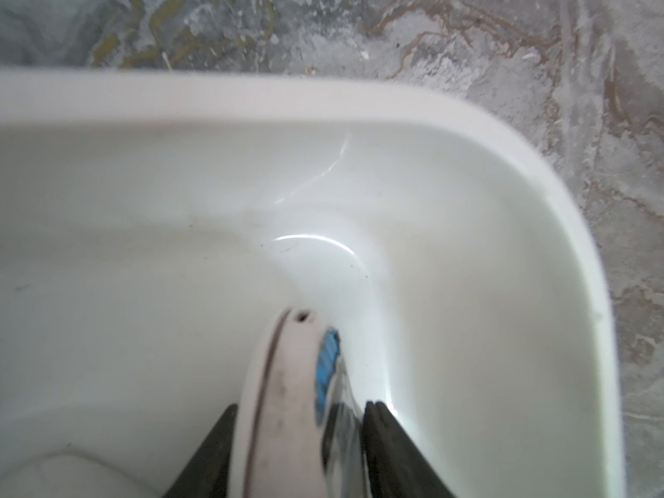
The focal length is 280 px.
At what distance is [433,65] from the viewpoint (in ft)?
0.408

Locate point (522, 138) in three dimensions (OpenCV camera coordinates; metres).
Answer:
(0.091, -0.050, 0.146)

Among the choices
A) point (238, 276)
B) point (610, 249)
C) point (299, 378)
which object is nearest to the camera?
point (299, 378)

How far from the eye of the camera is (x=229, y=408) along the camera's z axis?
0.085 metres

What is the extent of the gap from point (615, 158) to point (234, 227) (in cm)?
21.2

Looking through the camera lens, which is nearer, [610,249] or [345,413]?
[345,413]

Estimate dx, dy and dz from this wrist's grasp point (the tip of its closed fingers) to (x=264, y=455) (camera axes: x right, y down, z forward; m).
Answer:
(-0.007, -0.007, -0.030)

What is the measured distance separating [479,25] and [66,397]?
0.677 feet

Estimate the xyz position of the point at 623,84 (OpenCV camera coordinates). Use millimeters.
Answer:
(161, -86, 175)

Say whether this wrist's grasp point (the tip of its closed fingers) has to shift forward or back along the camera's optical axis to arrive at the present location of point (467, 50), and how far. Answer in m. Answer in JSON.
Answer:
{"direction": "forward", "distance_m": 0.038}

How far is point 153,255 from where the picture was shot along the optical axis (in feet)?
0.274

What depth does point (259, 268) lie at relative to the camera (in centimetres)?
9.6

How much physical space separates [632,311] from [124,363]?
26.5 centimetres

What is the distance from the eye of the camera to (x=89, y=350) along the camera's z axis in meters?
0.077

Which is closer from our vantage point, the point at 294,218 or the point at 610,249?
the point at 294,218

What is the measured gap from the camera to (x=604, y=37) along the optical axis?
0.167 m

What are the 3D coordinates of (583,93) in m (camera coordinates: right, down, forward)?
(0.130, -0.077, 0.162)

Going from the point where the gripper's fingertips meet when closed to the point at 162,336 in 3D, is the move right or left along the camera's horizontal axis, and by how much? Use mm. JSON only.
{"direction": "left", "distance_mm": 46}

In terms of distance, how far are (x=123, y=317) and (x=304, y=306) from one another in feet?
0.193

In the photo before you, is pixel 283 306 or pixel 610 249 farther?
pixel 610 249

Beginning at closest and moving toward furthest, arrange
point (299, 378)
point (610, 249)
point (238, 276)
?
point (299, 378) → point (238, 276) → point (610, 249)

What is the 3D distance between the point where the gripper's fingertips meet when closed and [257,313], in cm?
3.6

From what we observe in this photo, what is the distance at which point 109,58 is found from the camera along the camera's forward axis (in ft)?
0.261

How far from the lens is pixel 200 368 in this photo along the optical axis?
0.090 meters

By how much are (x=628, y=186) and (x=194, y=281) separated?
9.36 inches

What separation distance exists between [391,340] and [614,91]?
0.184 metres

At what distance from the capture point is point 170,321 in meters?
0.086
